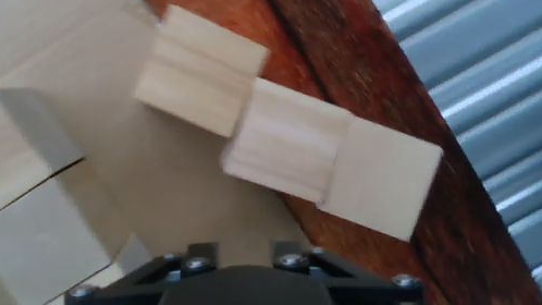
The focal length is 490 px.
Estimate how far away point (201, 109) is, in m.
0.279
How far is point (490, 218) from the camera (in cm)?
36.1
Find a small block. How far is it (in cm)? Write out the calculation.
Location: (386, 162)
Opposite edges: (364, 224), (397, 132)
Size in the image = √((397 - 364)² + (224 - 132)²) = 98 px
True size ≈ 5.9 cm
Depth = focal length · true size / size in the image = 490 · 5.9 / 98 = 29.5 cm
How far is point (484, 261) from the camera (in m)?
0.364
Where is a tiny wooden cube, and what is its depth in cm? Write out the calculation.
Location: (202, 68)
Opposite edges: (153, 51), (248, 93)
Size in the image = √((248 - 153)² + (93 - 51)²) = 104 px
True size ≈ 5.9 cm
Depth = focal length · true size / size in the image = 490 · 5.9 / 104 = 27.8 cm
